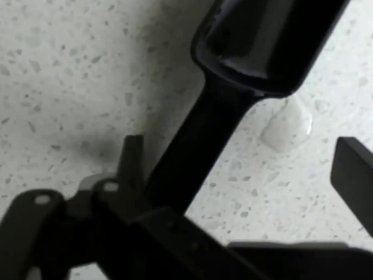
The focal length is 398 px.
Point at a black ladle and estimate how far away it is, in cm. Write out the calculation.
Position in the image: (277, 22)
Endpoints: (193, 38), (291, 94)
Size in pixels = sqrt((291 - 193)**2 + (94 - 38)**2) = 113 px
Real size ~ 4.1 cm
Distance from the camera = focal length * real size / size in pixels = 398 * 4.1 / 113 = 14.4 cm
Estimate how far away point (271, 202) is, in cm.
19.1
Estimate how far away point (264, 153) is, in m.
0.181
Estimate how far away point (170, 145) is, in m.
0.157
